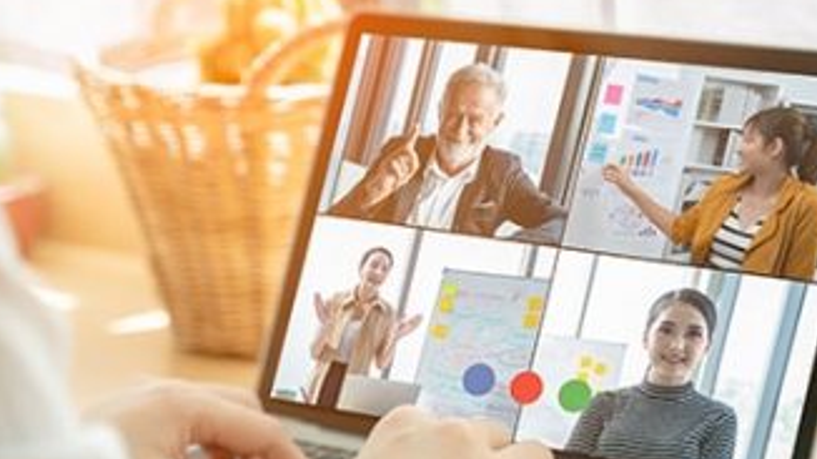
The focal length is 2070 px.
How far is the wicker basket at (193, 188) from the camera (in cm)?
151.3
